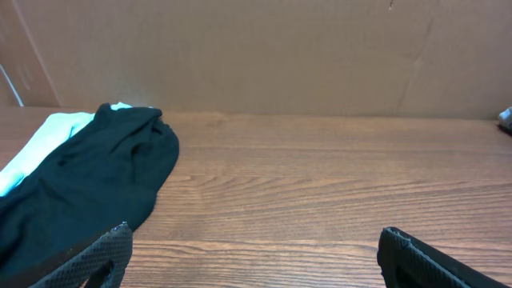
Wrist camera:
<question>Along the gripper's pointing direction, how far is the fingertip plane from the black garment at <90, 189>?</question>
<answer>Counting only the direction the gripper points, the black garment at <90, 189> is ahead of the jaw tips by 19.6 cm.</answer>
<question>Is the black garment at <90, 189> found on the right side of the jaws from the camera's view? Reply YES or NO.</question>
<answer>NO</answer>
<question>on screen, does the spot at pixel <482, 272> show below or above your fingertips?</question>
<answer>The spot at pixel <482, 272> appears below the fingertips in the shot.</answer>
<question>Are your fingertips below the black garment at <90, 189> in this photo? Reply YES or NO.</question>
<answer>YES.</answer>
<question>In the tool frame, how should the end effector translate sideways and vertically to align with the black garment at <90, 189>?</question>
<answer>In the end effector's frame, pointing the fingers straight at the black garment at <90, 189> calls for a shift of 21.0 cm left and 12.1 cm down.</answer>
